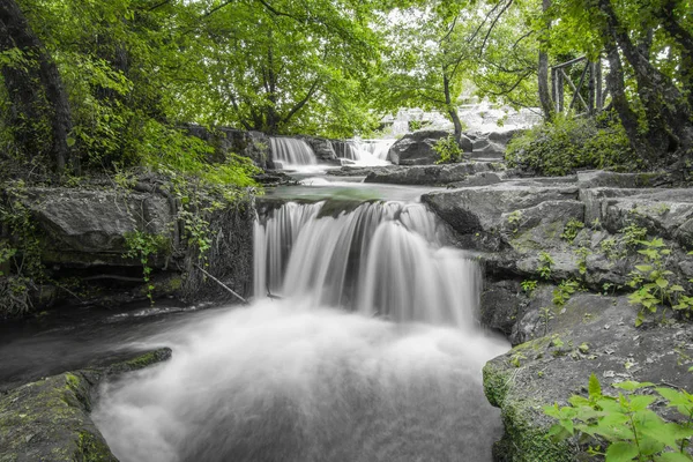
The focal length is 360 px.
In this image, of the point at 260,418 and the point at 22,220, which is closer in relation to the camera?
the point at 260,418

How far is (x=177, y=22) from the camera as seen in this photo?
23.9 feet

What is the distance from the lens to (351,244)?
565cm

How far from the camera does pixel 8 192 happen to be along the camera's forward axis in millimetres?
4391

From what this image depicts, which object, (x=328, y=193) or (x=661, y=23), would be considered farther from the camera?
(x=328, y=193)

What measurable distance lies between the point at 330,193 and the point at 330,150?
7580 mm

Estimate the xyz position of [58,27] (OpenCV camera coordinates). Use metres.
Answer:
(-3.94, -2.79, 4.89)

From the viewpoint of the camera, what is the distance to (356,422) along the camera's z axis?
3.11 metres

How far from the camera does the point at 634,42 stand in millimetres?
5312

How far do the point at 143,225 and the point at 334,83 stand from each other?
12.2m

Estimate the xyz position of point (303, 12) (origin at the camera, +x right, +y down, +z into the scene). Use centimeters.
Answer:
(-75, -377, 616)

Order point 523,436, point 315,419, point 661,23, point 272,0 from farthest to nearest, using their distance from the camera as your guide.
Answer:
point 272,0
point 661,23
point 315,419
point 523,436

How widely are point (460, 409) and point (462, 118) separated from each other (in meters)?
31.1

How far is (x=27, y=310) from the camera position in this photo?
4750 millimetres

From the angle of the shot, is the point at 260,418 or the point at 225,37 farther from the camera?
the point at 225,37

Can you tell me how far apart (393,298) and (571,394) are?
122 inches

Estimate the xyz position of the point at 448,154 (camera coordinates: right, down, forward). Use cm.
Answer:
(346, -260, 1209)

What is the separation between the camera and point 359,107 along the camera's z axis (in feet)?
57.0

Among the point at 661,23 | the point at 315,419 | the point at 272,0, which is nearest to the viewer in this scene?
the point at 315,419

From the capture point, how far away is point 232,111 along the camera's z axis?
14.6 metres

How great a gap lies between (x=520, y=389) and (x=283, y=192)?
678 cm

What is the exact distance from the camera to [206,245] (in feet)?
16.4

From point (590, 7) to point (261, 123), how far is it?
547 inches
